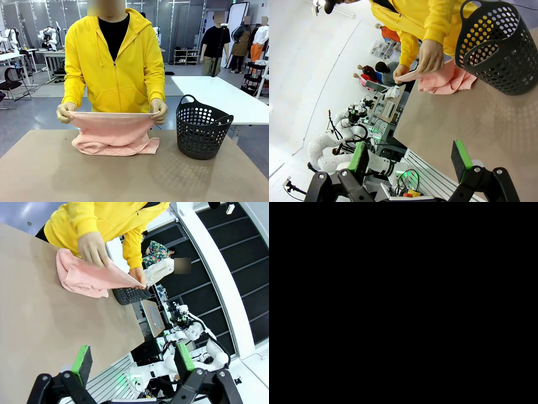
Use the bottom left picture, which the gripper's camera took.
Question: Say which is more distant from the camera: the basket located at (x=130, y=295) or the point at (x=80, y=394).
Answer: basket located at (x=130, y=295)

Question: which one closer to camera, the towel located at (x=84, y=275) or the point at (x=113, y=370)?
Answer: towel located at (x=84, y=275)

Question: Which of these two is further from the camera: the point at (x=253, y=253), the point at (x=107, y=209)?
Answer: point at (x=253, y=253)

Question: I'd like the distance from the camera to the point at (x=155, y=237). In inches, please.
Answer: 206.2

